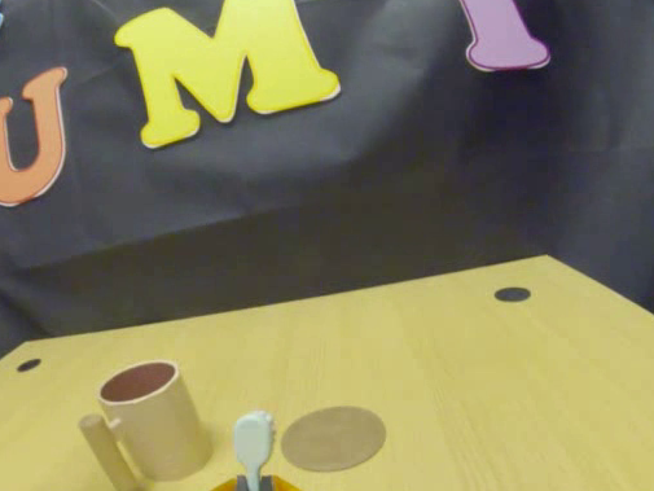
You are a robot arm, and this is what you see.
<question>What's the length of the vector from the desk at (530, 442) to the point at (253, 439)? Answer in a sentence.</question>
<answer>I get 275 millimetres.</answer>
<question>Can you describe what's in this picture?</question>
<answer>A mug and a flat round disc sit on a light wood-look table, with a pale object near the gripper and colorful letters on a dark backdrop behind.</answer>
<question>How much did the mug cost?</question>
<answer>The photo can't show what the mug cost.</answer>
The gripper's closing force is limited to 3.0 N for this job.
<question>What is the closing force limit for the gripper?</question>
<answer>3.0 N</answer>
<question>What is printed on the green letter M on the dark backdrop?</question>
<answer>The M is yellow, and nothing is printed on it.</answer>
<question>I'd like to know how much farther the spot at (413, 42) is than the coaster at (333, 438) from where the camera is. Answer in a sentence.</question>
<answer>The spot at (413, 42) is farther by 226 millimetres.</answer>
